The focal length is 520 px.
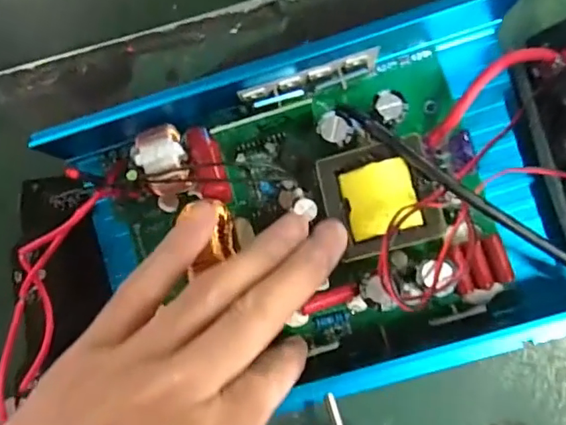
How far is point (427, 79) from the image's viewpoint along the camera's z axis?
0.247m

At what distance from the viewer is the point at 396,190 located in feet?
0.699

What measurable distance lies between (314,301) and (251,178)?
0.217 ft

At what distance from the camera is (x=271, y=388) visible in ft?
0.604

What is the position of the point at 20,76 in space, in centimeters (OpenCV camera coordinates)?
(-14.4, -7.5, 28.3)

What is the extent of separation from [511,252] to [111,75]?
22.0cm

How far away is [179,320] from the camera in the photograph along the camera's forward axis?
0.577 feet

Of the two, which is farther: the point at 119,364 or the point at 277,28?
the point at 277,28

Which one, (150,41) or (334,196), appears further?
(150,41)

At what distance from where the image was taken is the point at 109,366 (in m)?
0.165

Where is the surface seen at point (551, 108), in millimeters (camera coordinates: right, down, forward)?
(117, -45, 231)

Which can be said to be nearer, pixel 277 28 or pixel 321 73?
pixel 321 73

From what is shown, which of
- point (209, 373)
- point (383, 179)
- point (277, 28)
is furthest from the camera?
point (277, 28)

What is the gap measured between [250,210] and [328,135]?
54 mm

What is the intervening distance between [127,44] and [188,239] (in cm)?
14.1

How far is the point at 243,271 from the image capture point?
191 mm

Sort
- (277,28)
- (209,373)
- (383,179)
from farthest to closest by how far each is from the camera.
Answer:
1. (277,28)
2. (383,179)
3. (209,373)

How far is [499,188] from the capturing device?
252 millimetres

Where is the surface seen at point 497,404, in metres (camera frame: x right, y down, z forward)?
(0.102, 0.091, 0.251)

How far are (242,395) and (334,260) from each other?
6.2cm

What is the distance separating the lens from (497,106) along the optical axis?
253 mm

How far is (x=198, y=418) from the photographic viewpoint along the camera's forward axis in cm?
15.1
